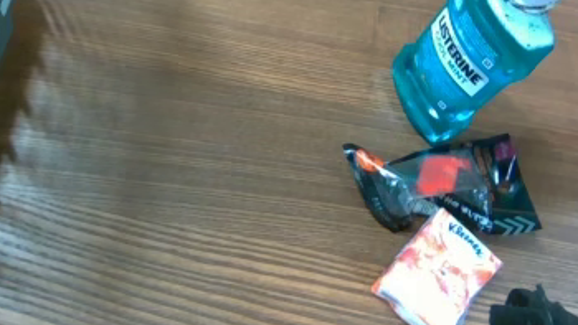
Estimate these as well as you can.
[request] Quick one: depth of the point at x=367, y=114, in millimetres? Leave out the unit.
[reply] 430
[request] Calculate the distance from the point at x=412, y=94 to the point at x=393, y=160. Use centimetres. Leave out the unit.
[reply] 5
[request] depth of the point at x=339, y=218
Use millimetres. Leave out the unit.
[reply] 397
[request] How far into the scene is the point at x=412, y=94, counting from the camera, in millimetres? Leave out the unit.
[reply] 417
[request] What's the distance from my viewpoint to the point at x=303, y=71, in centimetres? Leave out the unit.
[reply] 43
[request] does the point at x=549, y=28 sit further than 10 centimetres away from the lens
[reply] Yes
